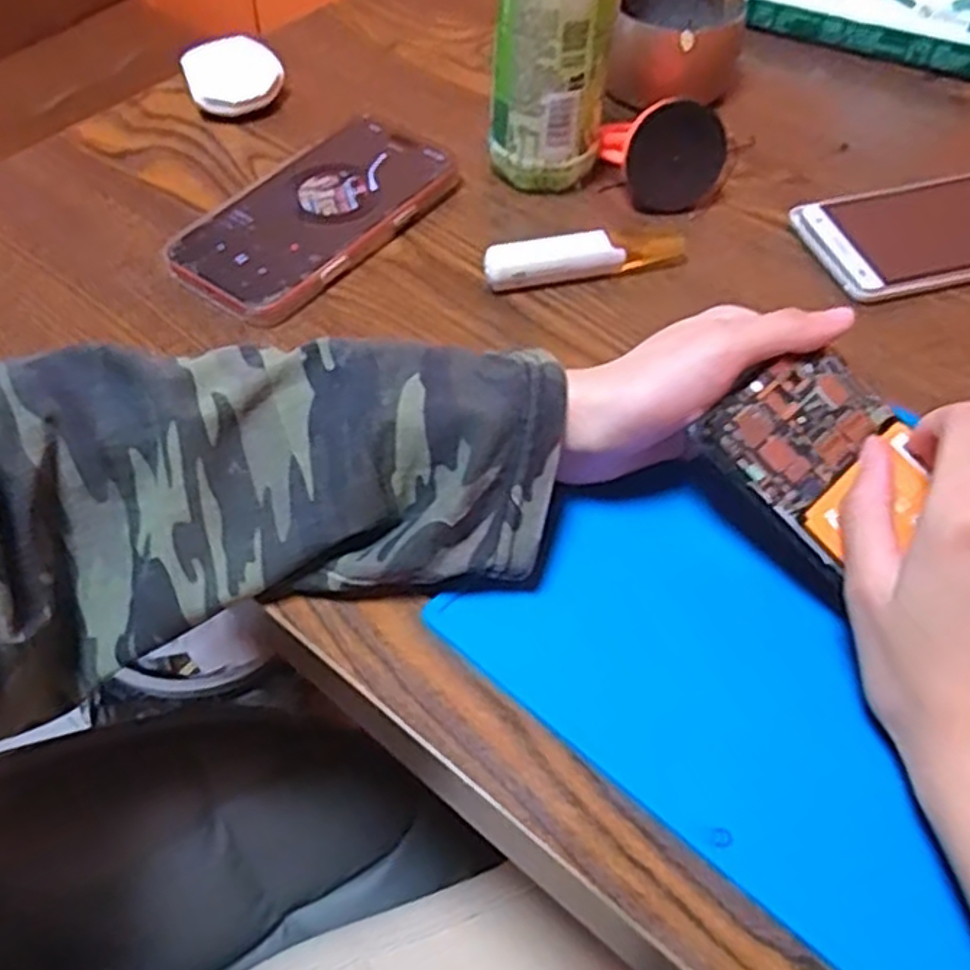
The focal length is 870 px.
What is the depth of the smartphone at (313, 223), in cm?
47.3
